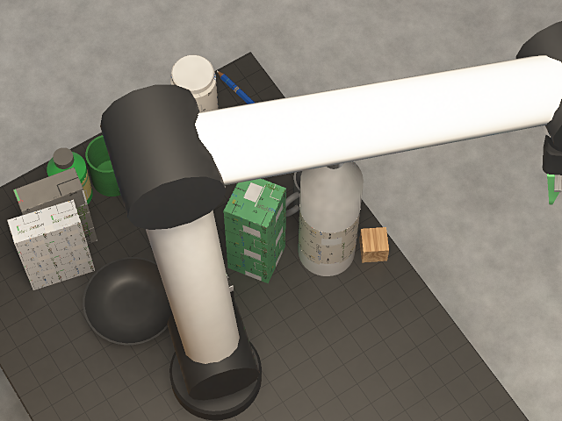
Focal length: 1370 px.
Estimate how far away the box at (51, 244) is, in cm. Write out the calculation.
Actual size ~ 9.6 cm
Edge pixels: (19, 255), (84, 235)
Size in pixels = sqrt((84 - 19)**2 + (255 - 235)**2) = 68 px
Depth = focal length * actual size / size in pixels = 1370 * 9.6 / 68 = 193.4 cm
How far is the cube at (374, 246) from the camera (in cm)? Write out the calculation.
Actual size ~ 5.2 cm
Edge pixels: (373, 228), (375, 261)
Size in pixels = sqrt((375 - 373)**2 + (261 - 228)**2) = 33 px
Depth = focal length * actual size / size in pixels = 1370 * 5.2 / 33 = 215.9 cm
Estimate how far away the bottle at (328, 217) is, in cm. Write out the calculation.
Actual size ~ 8.4 cm
Edge pixels: (300, 217), (358, 219)
Size in pixels = sqrt((358 - 300)**2 + (219 - 217)**2) = 58 px
Depth = focal length * actual size / size in pixels = 1370 * 8.4 / 58 = 198.4 cm
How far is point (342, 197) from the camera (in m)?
1.881
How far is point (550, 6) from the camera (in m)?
3.372
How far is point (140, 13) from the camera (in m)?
3.359
